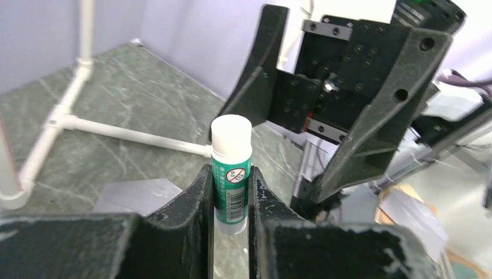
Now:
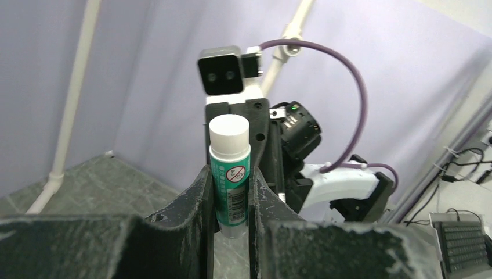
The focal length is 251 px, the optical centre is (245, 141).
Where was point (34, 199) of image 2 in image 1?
[67, 85]
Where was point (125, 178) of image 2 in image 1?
[156, 70]
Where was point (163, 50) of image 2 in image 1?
out of view
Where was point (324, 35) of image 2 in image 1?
out of view
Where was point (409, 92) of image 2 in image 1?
out of view
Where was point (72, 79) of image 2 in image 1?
out of view
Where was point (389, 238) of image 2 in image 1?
on the gripper
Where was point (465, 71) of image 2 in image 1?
out of view
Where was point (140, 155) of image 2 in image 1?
[169, 46]
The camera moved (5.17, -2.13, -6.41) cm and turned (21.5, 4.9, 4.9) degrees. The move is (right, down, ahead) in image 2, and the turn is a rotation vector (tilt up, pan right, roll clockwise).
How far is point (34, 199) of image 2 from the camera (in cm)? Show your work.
Match in image 1: (67, 85)
Lens distortion: small
Without the rotation = (67, 85) rotated by (-21.5, -4.9, -4.9) degrees = (32, 197)
Parallax in x = 32 - 34 = -2 px, too small to triangulate
Depth by eye ≈ 65.2 cm
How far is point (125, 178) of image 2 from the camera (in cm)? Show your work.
Match in image 1: (156, 70)
Lens distortion: small
Without the rotation = (156, 70) rotated by (-21.5, -4.9, -4.9) degrees = (132, 174)
Parallax in x = 132 - 125 = 7 px, too small to triangulate
Depth by eye ≈ 87.0 cm
